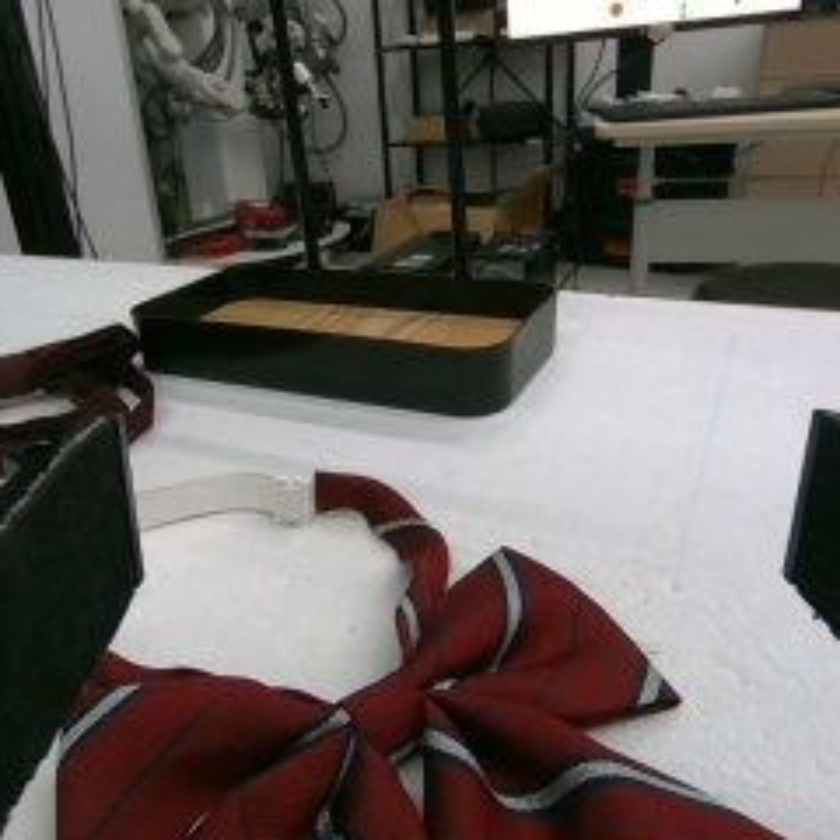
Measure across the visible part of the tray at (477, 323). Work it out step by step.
Actual span ≈ 20.0 cm
Edge pixels: (133, 325), (552, 352)
Span in the image = √((552 − 133)² + (352 − 325)²) = 420 px
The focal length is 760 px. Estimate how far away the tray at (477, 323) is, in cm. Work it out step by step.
Depth = focal length × actual span / span in the image = 760 × 20.0 / 420 = 36.2 cm
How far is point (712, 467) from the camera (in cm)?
25.6
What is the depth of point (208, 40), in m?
2.677
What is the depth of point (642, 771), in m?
0.139
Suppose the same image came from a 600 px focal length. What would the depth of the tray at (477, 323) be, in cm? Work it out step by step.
Depth = focal length × actual span / span in the image = 600 × 20.0 / 420 = 28.6 cm
